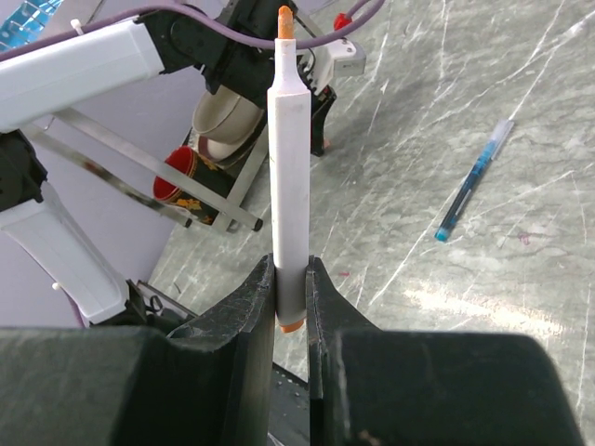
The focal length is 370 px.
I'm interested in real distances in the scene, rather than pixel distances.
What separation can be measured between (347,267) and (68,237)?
0.340m

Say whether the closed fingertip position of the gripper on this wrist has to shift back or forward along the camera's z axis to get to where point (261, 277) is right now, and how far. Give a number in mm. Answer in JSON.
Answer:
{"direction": "back", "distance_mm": 32}

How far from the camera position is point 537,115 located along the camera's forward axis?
14.04 inches

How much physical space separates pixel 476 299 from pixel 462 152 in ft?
0.540

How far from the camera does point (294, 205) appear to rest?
0.116m

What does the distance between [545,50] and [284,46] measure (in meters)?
0.407

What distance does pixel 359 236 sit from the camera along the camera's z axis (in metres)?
0.450

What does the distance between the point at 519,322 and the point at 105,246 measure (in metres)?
0.795

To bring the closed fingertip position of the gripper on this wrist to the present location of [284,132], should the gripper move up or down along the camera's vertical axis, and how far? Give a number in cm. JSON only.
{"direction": "up", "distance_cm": 4.4}

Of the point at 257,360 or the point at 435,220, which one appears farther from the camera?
the point at 435,220

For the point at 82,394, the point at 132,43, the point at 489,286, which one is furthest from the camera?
the point at 132,43

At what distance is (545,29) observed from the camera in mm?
393

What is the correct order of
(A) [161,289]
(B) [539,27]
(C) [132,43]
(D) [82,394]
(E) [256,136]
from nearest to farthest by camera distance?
1. (D) [82,394]
2. (C) [132,43]
3. (B) [539,27]
4. (E) [256,136]
5. (A) [161,289]

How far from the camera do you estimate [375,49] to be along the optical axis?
60.2 centimetres

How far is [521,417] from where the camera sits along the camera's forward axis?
29 millimetres

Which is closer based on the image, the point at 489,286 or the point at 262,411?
the point at 262,411

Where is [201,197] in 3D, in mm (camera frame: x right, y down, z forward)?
(-154, -36, 545)

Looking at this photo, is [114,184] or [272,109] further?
[114,184]

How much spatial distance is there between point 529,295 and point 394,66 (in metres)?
0.389

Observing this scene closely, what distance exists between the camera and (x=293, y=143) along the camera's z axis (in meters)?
0.106

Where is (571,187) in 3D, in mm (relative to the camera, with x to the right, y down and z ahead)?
(228, -29, 309)

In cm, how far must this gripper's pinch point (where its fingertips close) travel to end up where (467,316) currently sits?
23.8

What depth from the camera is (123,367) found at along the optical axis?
0.032 meters

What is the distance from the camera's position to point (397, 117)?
494 mm

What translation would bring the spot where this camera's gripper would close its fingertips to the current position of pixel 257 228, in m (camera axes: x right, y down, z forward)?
(-0.072, -0.008, 0.458)

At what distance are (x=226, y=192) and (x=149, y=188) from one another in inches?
12.23

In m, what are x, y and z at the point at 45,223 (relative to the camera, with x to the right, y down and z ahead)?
(-0.300, 0.002, 0.418)
